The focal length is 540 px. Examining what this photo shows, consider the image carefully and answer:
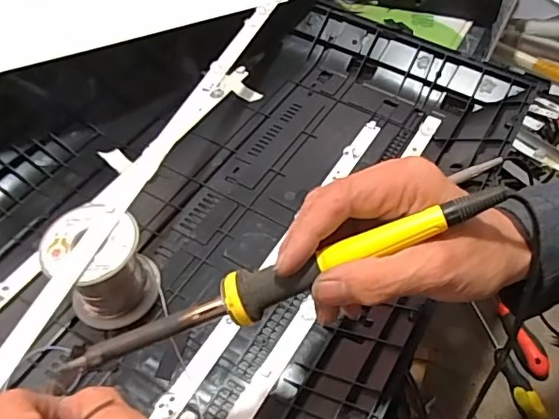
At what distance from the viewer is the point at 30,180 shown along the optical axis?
0.50 m

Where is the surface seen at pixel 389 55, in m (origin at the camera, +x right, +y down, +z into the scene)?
(0.116, -0.163, 0.552)

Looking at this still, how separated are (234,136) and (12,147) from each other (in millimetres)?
191

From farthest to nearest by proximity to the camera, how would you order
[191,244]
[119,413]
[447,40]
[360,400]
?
[447,40] > [191,244] > [360,400] > [119,413]

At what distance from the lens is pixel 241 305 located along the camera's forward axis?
0.28 metres

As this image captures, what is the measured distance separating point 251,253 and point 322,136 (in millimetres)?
139

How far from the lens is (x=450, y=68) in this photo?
1.746 feet

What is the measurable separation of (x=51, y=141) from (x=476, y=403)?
551 mm

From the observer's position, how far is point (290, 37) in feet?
1.93

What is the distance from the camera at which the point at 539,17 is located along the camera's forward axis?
896mm

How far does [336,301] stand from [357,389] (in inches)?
4.20

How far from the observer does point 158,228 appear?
46.3 centimetres

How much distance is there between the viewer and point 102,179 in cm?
50.1

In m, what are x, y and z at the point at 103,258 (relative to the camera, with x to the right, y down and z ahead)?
(-0.112, 0.030, 0.371)

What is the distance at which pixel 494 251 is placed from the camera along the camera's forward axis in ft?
0.93

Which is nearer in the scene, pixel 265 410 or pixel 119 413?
pixel 119 413

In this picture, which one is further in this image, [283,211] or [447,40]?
[447,40]

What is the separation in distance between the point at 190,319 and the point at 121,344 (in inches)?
1.55

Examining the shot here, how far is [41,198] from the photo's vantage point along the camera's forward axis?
1.614ft

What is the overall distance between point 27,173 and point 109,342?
0.25 metres

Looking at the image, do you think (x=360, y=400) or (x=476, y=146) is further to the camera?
(x=476, y=146)

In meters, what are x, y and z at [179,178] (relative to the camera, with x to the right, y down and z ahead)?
(-0.086, -0.029, 0.493)

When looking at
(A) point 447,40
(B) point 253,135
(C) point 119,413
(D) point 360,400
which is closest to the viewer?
(C) point 119,413
